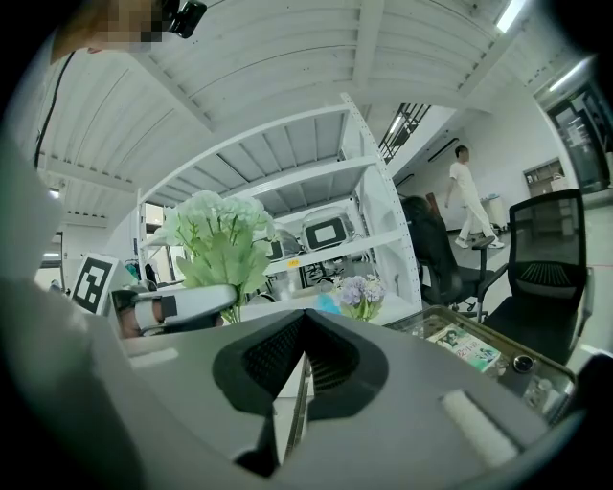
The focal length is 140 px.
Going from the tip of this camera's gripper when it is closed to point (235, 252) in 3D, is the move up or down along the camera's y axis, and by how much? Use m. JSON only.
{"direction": "up", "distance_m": 0.038}

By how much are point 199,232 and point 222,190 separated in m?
1.529

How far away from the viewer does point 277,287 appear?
143.81 inches

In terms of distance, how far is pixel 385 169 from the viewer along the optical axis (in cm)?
68.2

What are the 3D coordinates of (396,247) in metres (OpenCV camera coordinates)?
(0.705, 0.066, 1.035)

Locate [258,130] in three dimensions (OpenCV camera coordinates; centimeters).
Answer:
(-30.6, -68.9, 76.9)

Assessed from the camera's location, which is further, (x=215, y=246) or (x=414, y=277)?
(x=414, y=277)

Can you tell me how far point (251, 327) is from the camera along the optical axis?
0.074m

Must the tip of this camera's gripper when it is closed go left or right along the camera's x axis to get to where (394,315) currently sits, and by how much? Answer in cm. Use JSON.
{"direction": "right", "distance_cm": 46.2}

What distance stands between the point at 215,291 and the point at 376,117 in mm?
4767

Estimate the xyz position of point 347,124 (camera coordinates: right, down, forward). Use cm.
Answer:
(29.9, -84.0, 88.3)

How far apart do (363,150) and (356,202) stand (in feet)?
1.703

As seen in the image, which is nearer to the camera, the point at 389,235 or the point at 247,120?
the point at 389,235

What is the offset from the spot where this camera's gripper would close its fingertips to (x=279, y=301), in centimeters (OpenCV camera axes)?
(-24.4, 52.8, 115.5)

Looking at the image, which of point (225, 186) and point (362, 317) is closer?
point (362, 317)

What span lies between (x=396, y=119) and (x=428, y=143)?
137.2 centimetres

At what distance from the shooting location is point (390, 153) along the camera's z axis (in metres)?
3.824

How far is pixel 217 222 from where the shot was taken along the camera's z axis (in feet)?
0.507

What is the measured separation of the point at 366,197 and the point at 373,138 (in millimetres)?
480

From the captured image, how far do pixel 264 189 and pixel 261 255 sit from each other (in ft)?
2.179

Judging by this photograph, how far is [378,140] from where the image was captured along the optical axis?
392.2cm

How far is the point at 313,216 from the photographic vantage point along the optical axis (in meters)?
0.901

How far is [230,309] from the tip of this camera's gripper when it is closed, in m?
0.091

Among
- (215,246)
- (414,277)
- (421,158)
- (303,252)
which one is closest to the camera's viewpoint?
(215,246)

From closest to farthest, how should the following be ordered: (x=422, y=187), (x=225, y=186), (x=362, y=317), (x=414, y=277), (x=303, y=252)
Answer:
1. (x=362, y=317)
2. (x=414, y=277)
3. (x=303, y=252)
4. (x=225, y=186)
5. (x=422, y=187)

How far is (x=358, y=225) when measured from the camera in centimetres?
128.9

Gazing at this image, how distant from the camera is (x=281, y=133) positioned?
2.814ft
